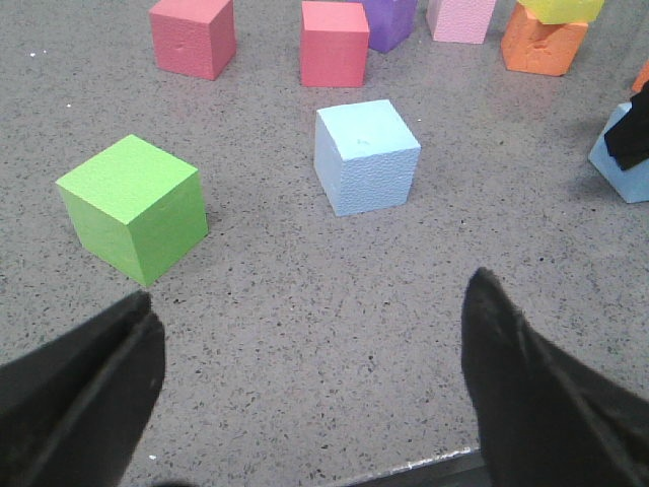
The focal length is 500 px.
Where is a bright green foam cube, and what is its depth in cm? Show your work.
Location: (134, 198)
Opposite edges: (102, 151), (175, 261)
Span in pixels = √((175 − 102)² + (261 − 151)²) = 132 px
Physical span ≈ 8.5 cm
Distance = focal length × physical span / span in pixels = 500 × 8.5 / 132 = 32.2 cm
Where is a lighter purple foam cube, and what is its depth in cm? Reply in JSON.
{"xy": [390, 17], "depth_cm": 53.0}
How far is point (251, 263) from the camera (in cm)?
34.8
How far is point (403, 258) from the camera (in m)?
0.361
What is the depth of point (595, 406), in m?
0.072
